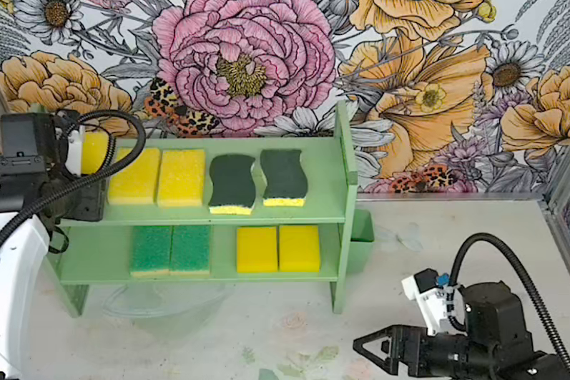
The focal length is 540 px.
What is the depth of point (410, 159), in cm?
121.9
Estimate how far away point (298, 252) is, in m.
0.952
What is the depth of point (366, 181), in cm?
126.4
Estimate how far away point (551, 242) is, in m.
1.182
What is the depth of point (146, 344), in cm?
100.4
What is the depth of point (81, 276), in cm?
94.3
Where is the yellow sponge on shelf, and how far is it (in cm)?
(299, 245), 96.2 cm
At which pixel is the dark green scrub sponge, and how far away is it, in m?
(286, 187), 0.846 m
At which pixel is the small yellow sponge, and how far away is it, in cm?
(256, 245), 96.0 cm
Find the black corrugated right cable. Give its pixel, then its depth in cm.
(457, 278), 73.7 cm
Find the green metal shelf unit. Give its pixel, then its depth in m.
(184, 212), 0.834 m
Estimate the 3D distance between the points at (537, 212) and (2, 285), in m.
1.127
